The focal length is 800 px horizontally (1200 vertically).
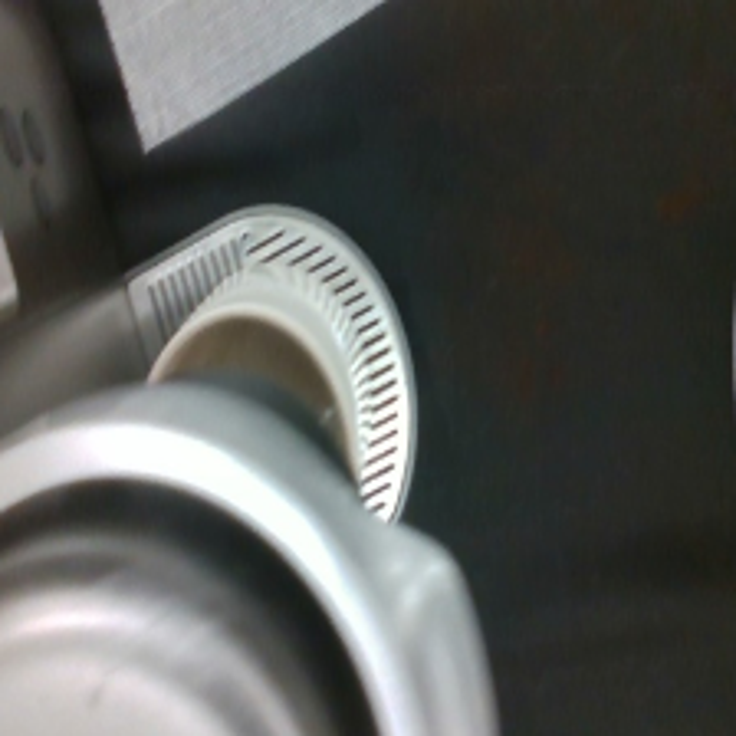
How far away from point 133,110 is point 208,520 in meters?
0.31

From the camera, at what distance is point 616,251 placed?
43.7 cm

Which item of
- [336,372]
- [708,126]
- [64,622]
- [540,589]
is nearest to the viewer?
[64,622]

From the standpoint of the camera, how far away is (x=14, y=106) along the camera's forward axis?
0.34 m

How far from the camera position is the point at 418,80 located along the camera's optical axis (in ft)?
1.40

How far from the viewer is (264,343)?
0.35 m

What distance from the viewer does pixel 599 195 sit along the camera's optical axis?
0.43 m

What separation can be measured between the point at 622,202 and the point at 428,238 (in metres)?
0.10

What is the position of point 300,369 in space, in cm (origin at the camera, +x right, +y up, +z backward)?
(-3.5, 0.0, -35.1)

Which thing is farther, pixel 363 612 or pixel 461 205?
pixel 461 205

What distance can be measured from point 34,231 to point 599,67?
0.920 ft

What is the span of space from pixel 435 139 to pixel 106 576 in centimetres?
31.6

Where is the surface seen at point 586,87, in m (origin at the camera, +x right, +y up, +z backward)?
(0.108, 0.099, -0.427)

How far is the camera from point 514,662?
1.532 feet

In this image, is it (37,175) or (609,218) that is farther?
(609,218)

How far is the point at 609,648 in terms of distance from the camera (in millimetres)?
466

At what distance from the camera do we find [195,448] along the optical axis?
5.84 inches

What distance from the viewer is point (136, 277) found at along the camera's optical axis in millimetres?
420

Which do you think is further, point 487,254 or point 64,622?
point 487,254

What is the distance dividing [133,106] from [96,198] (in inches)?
1.53

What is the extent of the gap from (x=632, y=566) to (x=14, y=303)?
1.090ft

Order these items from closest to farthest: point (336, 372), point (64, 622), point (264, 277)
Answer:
point (64, 622)
point (336, 372)
point (264, 277)

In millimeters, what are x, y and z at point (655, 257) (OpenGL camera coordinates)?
(149, 40, -438)
